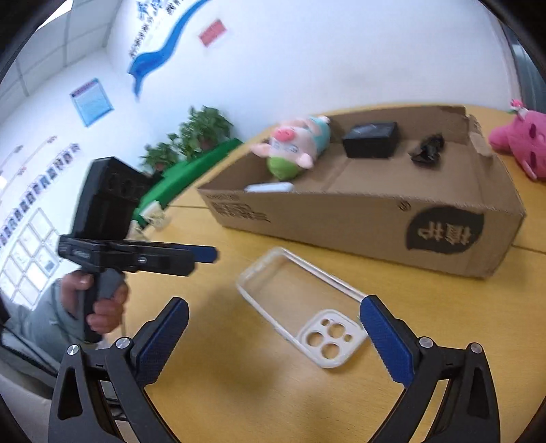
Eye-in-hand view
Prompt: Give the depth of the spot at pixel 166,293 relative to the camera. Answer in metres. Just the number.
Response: 0.310

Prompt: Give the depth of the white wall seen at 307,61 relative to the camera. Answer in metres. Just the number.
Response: 0.713

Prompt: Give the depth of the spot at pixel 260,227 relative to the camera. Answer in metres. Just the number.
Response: 0.295

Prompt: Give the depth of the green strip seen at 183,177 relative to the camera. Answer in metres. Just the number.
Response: 1.154

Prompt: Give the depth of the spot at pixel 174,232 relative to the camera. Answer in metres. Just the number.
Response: 0.497

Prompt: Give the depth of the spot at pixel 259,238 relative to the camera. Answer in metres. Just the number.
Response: 0.316

